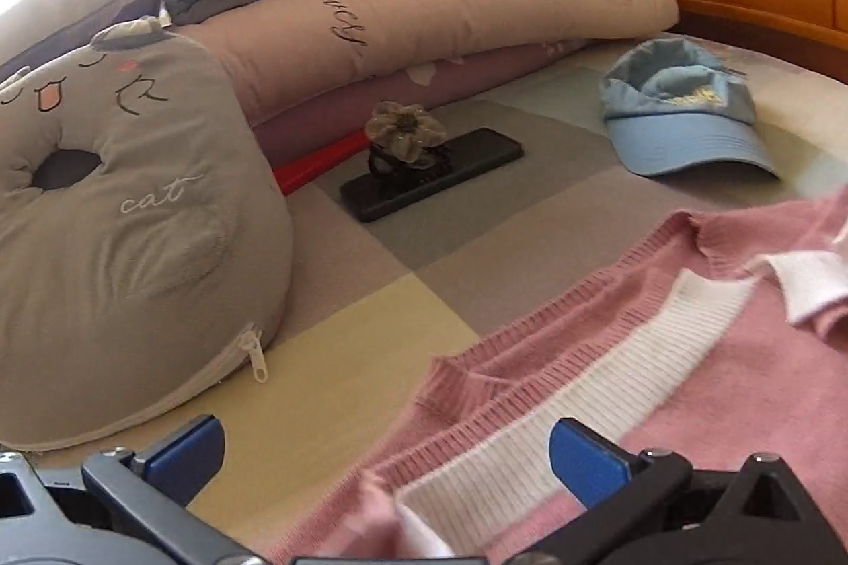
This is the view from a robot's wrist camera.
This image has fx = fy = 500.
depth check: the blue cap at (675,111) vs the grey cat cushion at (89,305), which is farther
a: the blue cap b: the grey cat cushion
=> a: the blue cap
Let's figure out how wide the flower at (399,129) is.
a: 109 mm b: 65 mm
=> b: 65 mm
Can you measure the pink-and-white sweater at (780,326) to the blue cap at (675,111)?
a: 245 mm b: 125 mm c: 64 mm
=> a: 245 mm
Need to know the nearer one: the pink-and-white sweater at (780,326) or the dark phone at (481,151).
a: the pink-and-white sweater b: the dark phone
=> a: the pink-and-white sweater
